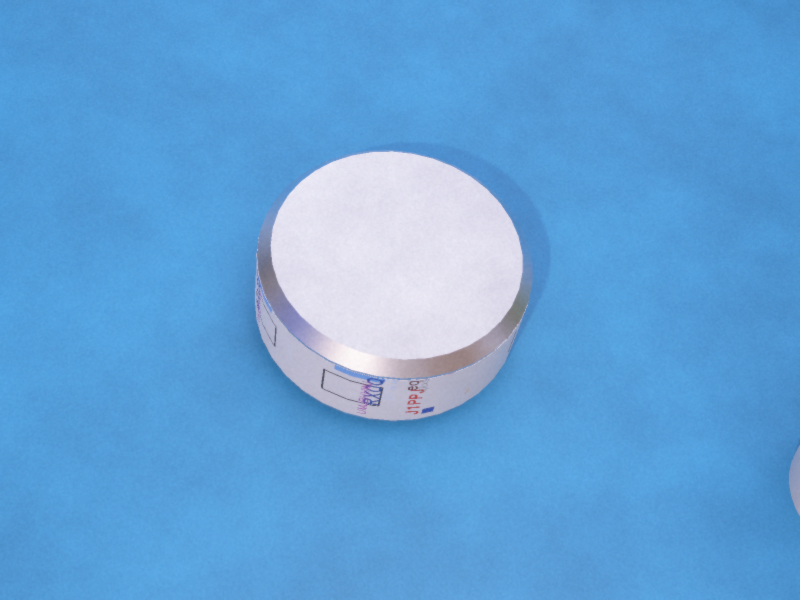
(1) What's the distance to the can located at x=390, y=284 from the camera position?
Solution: 36.4 cm, roughly.
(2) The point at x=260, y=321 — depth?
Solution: It's about 37.9 cm away.
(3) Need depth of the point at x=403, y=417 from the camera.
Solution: The camera is 37.2 cm from the point at x=403, y=417.
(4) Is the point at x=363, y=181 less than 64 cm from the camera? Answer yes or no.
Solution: yes
